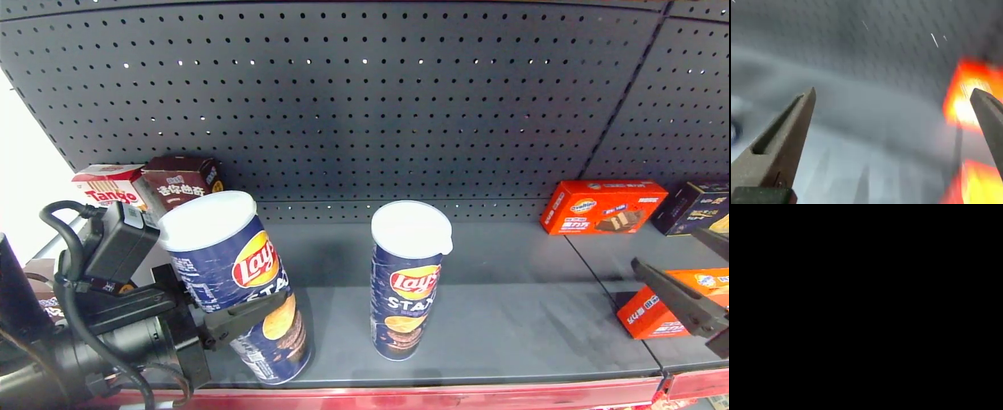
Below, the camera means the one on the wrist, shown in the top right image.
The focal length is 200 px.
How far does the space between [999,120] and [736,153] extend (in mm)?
349

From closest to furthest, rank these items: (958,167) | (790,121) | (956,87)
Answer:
(790,121) < (958,167) < (956,87)

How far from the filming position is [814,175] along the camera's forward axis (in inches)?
11.45

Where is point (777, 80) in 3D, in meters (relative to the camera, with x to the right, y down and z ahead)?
(-0.196, -0.047, 0.459)

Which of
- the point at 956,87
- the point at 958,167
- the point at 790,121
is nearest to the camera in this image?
the point at 790,121

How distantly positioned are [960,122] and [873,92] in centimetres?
18.4

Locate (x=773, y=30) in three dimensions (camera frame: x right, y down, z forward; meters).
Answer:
(-0.216, -0.165, 0.479)

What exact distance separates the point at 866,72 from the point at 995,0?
274mm

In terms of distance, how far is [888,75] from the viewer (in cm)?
44.5

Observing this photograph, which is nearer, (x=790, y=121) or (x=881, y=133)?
(x=790, y=121)

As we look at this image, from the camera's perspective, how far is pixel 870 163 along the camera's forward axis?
307 mm

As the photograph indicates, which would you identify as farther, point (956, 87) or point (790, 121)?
point (956, 87)

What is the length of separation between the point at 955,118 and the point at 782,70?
0.398 meters

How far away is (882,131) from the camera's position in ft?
1.165

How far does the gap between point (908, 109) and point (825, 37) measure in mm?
238

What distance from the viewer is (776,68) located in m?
0.499

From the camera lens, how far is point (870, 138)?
0.344 m

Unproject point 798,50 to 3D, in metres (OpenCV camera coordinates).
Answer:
(-0.162, -0.122, 0.488)

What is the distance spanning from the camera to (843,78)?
0.467 m

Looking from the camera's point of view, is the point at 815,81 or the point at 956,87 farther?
the point at 815,81

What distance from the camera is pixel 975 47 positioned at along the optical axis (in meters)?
0.362

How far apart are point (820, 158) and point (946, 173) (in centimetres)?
19.1

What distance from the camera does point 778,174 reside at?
79 millimetres
